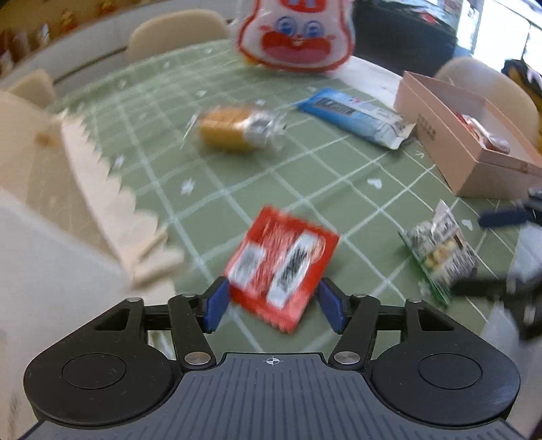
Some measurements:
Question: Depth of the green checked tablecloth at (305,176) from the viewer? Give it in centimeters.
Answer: 23.1 centimeters

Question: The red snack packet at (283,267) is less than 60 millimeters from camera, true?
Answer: no

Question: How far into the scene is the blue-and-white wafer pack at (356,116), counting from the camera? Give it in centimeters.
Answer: 27.2 centimeters

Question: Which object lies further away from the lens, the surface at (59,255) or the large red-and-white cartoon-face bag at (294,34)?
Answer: the large red-and-white cartoon-face bag at (294,34)

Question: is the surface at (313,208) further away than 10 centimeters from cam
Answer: yes

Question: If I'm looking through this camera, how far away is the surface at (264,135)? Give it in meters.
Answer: 0.218 meters

